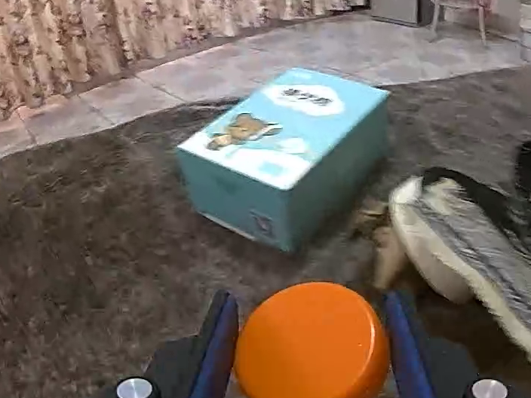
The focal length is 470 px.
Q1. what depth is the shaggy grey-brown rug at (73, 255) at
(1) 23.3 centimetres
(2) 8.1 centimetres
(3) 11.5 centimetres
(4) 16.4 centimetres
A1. 1

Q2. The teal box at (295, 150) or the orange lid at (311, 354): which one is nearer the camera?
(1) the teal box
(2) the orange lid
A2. 2

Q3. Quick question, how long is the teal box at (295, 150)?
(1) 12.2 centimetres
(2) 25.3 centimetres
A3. 1

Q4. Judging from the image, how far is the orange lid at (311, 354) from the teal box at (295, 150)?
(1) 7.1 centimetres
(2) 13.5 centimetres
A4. 2

